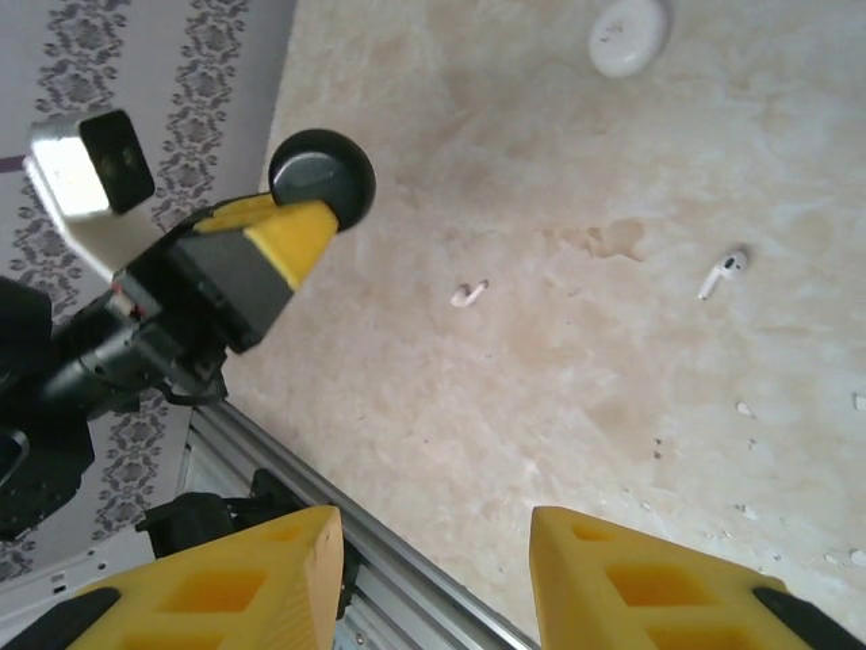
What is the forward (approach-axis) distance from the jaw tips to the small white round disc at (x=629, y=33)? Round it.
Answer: Around 0.31 metres to go.
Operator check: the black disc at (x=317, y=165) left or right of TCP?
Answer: left
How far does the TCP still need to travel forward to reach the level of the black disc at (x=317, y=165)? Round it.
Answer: 0.18 metres more.
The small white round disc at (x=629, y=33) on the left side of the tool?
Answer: No
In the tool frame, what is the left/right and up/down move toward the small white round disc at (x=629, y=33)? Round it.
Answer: It's 0.12 metres to the right and 0.10 metres up in the gripper's frame.
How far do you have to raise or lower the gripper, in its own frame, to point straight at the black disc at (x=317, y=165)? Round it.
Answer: The TCP, moving up or down in the gripper frame to center on the black disc at (x=317, y=165), needs to go 0.04 metres up.
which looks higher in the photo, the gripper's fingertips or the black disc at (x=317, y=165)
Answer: The black disc at (x=317, y=165) is higher in the photo.
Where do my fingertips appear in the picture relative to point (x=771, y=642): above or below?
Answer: In the picture, the fingertips are above point (x=771, y=642).
